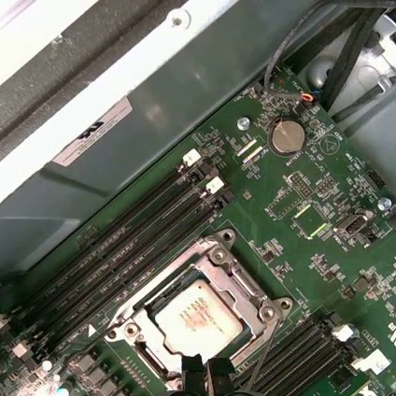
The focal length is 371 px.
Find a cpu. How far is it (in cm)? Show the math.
Position in the image: (196, 319)
Edge pixels: (169, 349), (222, 302)
Size in the image = √((222 − 169)² + (349 − 302)²) = 71 px
Real size ≈ 4.3 cm
Depth = focal length × real size ÷ size in the image = 371 × 4.3 ÷ 71 = 22.5 cm
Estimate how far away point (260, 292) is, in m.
0.223
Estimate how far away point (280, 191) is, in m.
0.227
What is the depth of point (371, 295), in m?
0.229
